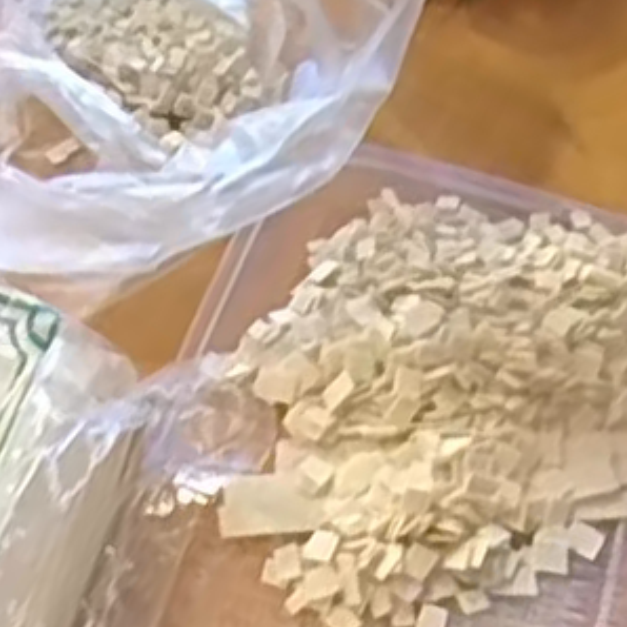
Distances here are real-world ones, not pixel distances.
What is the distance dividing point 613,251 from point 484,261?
3.5 cm

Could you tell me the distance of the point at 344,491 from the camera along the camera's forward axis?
1.014 feet

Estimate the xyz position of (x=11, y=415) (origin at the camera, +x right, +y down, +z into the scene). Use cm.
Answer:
(-6.6, 2.2, 27.9)

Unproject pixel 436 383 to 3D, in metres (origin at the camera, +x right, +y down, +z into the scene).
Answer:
(0.031, 0.018, 0.317)

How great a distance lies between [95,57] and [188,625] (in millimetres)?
164

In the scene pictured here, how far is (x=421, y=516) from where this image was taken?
0.302m

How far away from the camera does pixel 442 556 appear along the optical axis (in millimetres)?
301

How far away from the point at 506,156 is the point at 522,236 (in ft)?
0.093

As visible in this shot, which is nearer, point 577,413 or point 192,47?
point 577,413

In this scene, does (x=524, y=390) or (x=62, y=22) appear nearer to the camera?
(x=524, y=390)

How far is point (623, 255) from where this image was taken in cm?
33.6

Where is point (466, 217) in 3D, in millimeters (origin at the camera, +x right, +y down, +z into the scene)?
(42, -26, 343)

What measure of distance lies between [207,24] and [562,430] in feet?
0.506

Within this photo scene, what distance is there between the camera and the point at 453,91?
1.209 ft

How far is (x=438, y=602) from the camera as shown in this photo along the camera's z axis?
300 mm

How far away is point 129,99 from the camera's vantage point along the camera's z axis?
361mm

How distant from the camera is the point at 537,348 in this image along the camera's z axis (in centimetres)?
31.8

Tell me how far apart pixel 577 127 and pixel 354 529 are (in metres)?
0.140

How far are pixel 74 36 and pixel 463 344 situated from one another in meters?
0.148

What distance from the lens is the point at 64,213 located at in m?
0.297
